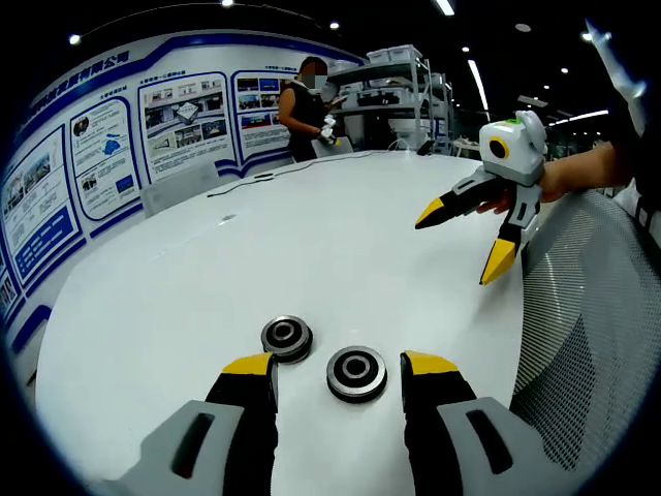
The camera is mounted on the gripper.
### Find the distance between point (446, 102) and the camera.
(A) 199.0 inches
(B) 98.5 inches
B

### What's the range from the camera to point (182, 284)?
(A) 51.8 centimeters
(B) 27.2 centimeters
B

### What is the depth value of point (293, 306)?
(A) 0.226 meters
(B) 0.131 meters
A

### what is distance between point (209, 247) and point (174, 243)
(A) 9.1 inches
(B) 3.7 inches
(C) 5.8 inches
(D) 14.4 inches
C

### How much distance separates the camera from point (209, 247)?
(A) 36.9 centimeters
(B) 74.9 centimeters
A

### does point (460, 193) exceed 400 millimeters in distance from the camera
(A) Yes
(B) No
B

